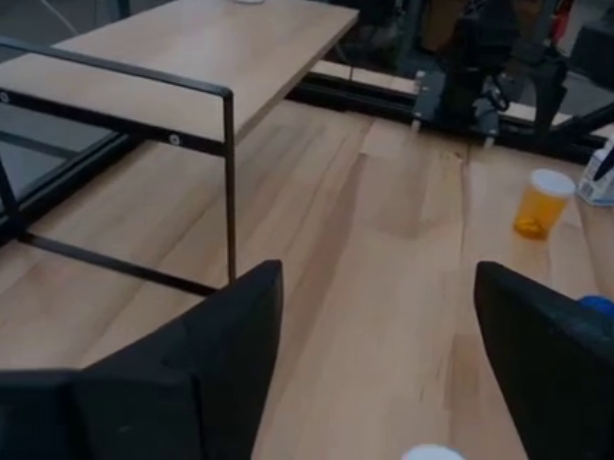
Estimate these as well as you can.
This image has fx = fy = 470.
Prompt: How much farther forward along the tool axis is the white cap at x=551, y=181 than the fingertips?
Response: 36.3 cm

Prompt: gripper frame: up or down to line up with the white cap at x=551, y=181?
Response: down

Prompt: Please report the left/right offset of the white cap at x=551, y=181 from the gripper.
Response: 20.1 cm to the right

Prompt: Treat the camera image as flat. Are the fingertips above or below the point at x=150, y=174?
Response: below

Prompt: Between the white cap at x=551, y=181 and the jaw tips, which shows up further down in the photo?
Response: the jaw tips

